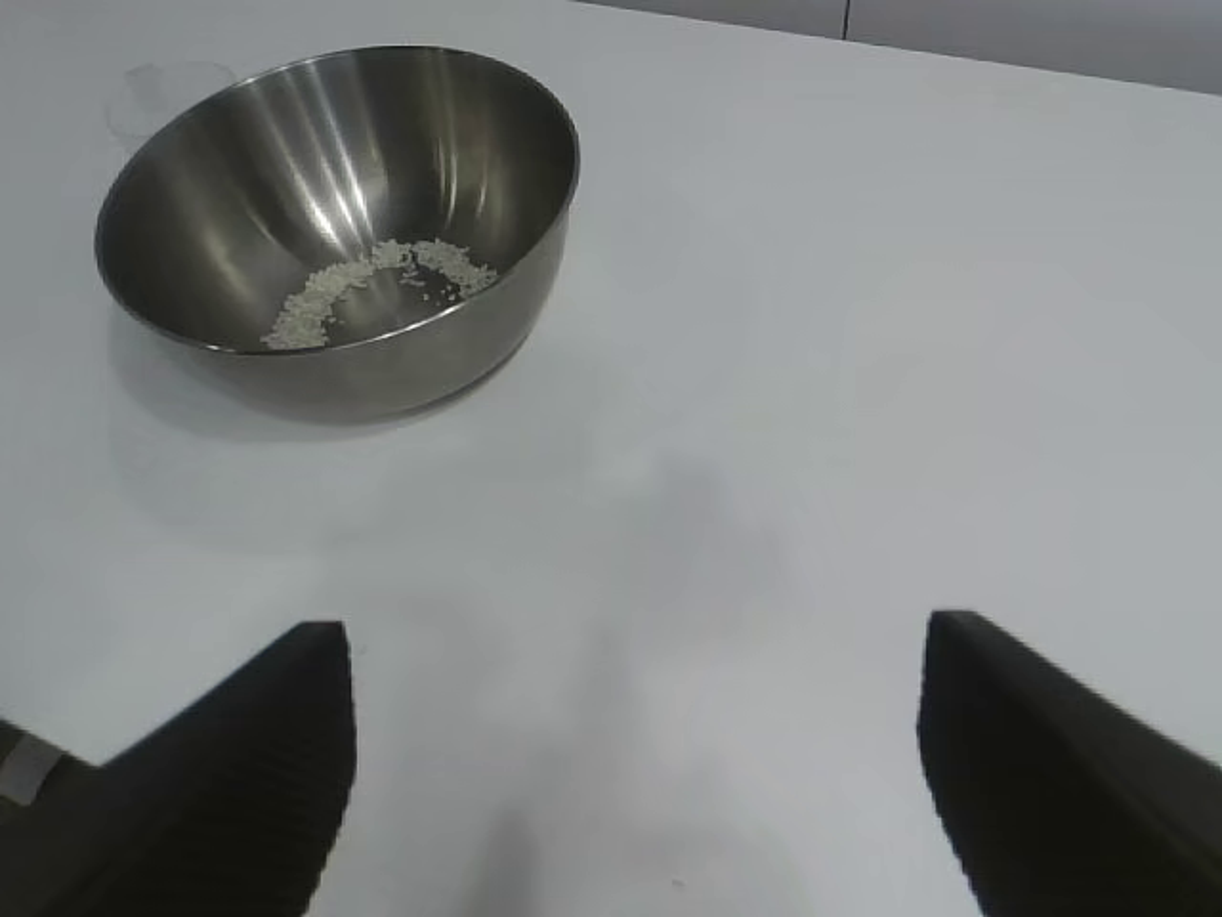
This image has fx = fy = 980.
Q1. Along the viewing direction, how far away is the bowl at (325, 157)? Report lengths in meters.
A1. 0.502 meters.

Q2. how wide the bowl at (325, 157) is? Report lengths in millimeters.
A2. 195 millimeters.

